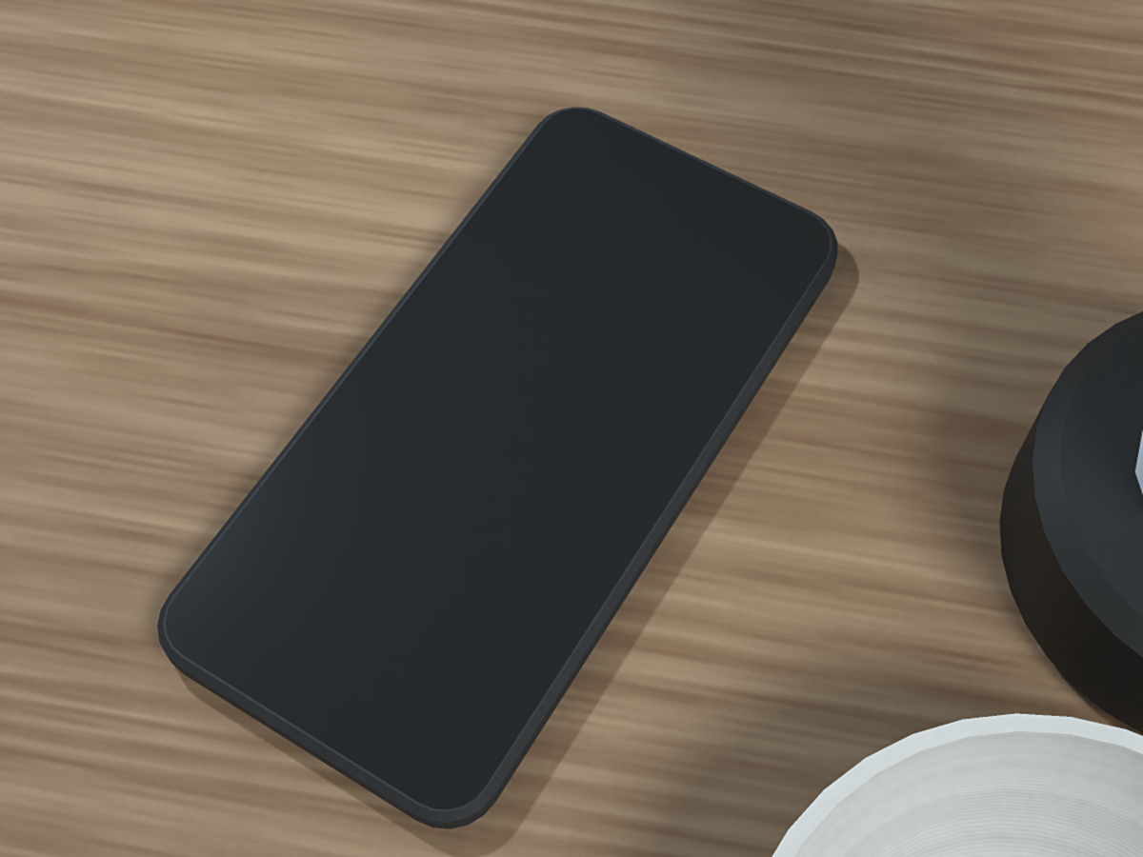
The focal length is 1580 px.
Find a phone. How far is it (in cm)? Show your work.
Pixel: (499, 465)
Edge pixels: (358, 353), (658, 545)
Span in pixels = √((658 - 358)² + (545 - 353)²) = 356 px
Real span ≈ 7.5 cm
Depth = focal length × real span / span in pixels = 1580 × 7.5 / 356 = 33.3 cm
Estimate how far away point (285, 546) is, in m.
0.31
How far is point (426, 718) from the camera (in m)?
0.29
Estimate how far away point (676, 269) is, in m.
0.34
